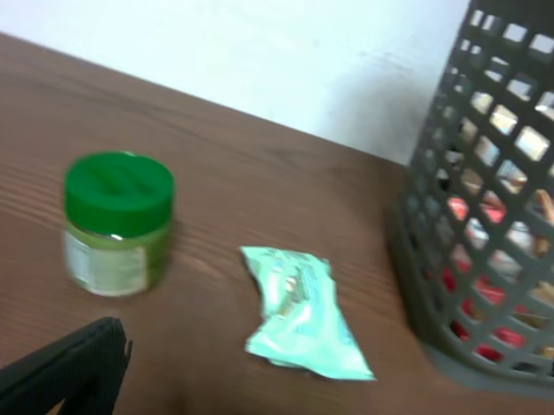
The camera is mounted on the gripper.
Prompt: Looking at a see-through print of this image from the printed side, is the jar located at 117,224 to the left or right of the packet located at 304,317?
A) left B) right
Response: A

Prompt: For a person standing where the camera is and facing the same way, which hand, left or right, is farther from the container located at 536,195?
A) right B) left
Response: B

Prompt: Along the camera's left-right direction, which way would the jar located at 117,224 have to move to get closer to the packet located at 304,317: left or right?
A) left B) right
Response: B

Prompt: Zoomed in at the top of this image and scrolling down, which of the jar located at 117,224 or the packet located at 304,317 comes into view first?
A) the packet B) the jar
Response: B

